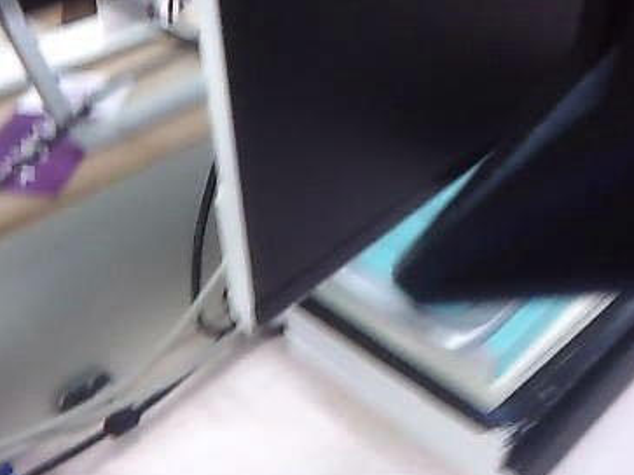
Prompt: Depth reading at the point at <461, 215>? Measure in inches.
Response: 5.8

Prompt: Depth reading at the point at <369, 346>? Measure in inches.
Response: 21.8

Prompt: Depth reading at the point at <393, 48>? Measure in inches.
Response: 14.6

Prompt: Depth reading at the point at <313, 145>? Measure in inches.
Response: 14.1

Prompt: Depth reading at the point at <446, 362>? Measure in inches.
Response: 20.1

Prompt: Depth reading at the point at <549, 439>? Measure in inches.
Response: 20.2

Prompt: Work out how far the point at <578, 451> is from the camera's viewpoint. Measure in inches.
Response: 21.4

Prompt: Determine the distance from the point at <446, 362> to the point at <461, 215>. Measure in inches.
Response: 14.9

